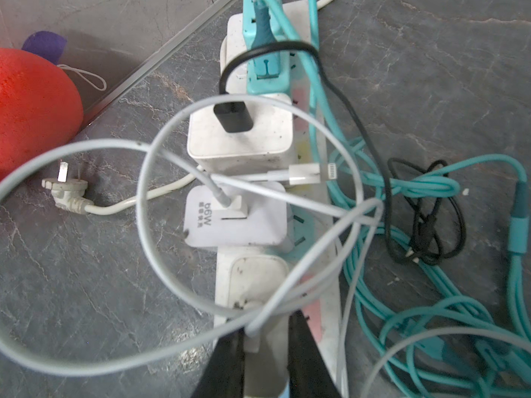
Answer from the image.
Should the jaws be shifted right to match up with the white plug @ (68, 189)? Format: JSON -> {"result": false}
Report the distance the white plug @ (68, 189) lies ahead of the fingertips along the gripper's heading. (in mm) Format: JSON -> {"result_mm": 134}
